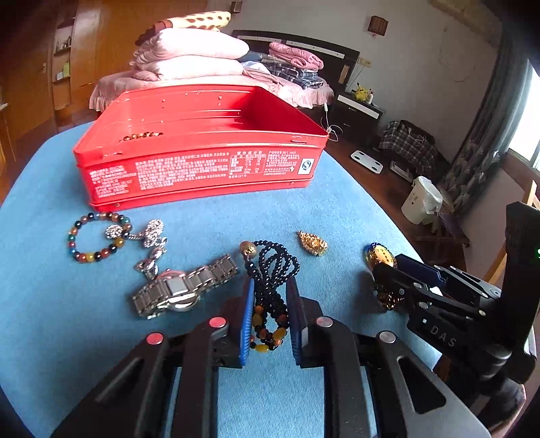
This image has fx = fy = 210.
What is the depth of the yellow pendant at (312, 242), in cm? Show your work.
Physical span ≈ 2.9 cm
Edge pixels: (298, 233), (325, 251)
Span in the image = sqrt((325 - 298)^2 + (251 - 233)^2) = 32 px
Depth = focal length * physical span / span in the image = 210 * 2.9 / 32 = 19.0 cm
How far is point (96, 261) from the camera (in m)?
0.12
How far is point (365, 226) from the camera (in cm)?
22.0
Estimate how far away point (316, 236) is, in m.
0.19
